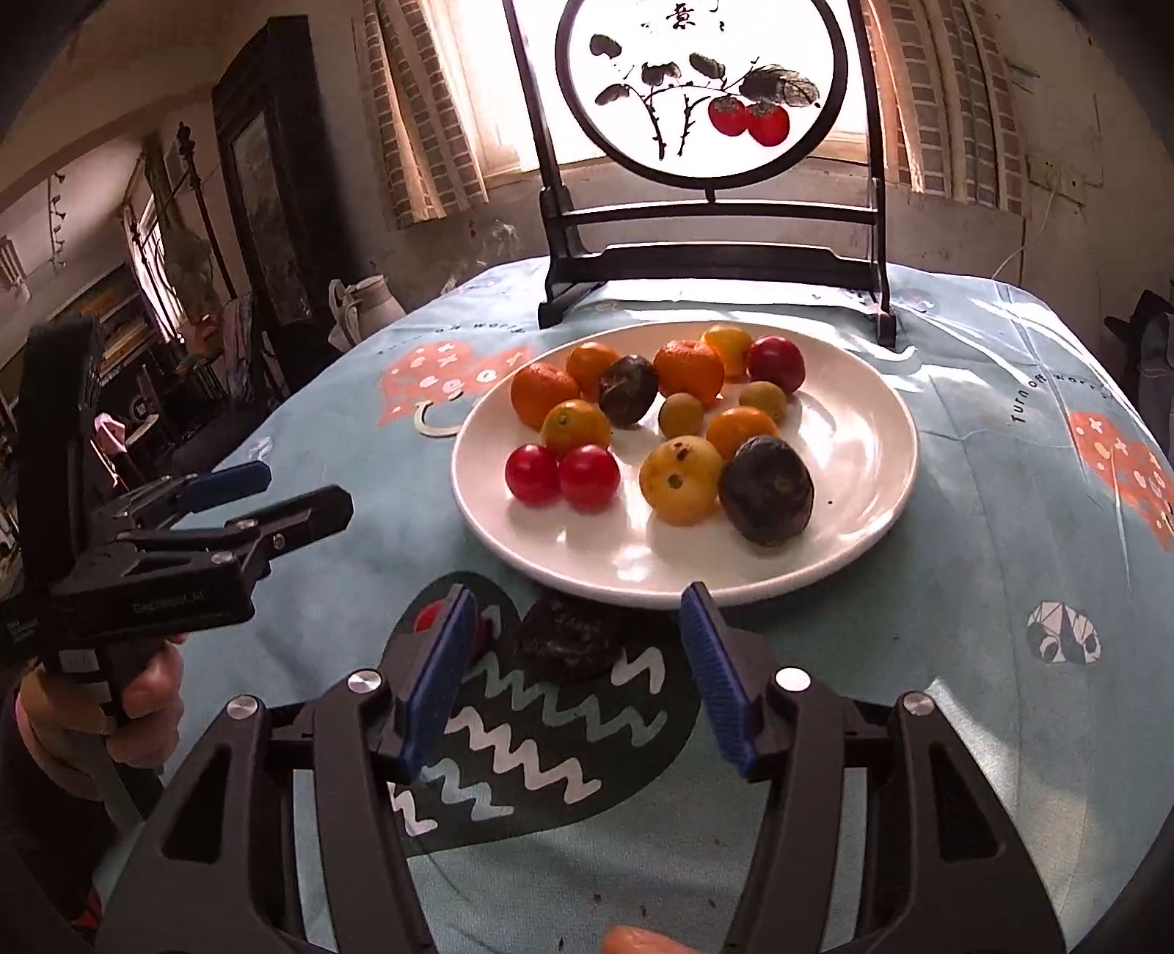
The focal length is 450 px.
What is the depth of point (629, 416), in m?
0.264
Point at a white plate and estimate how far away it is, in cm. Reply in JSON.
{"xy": [874, 470], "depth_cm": 19.2}
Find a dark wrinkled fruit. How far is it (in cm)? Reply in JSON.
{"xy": [569, 639], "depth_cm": 16.3}
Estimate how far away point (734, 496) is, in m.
0.176
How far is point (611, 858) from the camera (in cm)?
11.1
